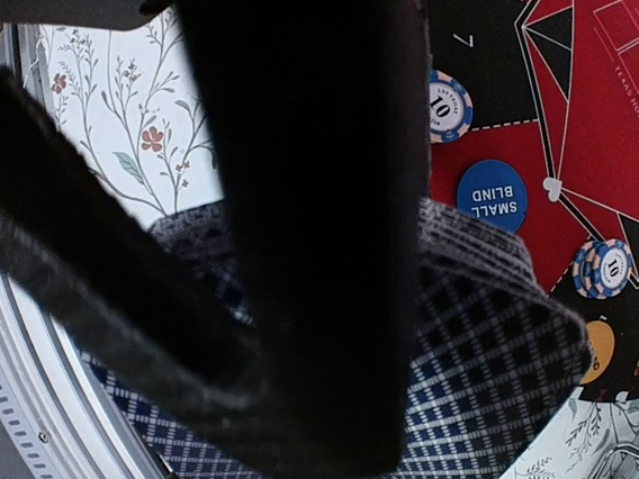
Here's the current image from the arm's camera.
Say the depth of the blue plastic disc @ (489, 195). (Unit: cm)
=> 21.2
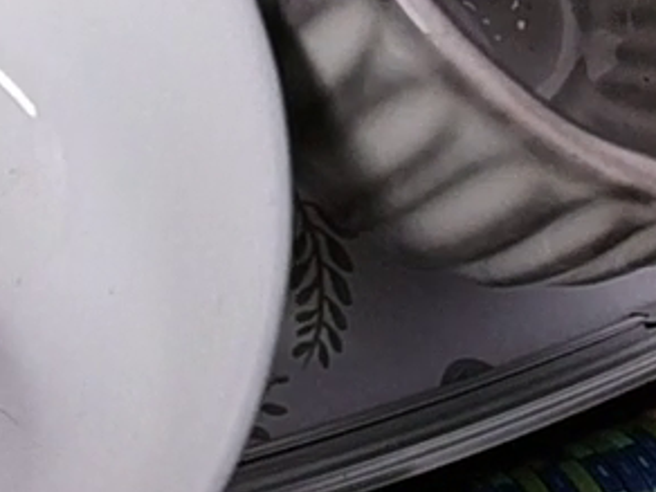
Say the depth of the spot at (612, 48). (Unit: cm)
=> 13.8
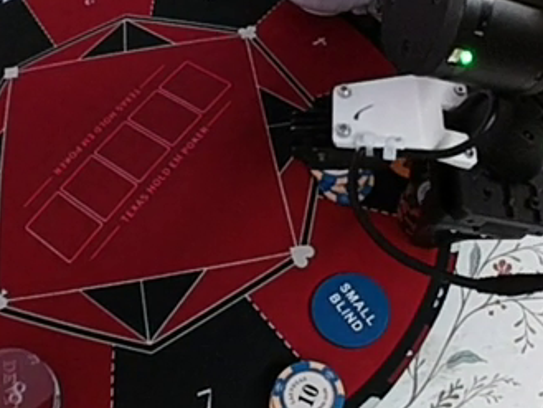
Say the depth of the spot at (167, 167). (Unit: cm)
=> 39.2
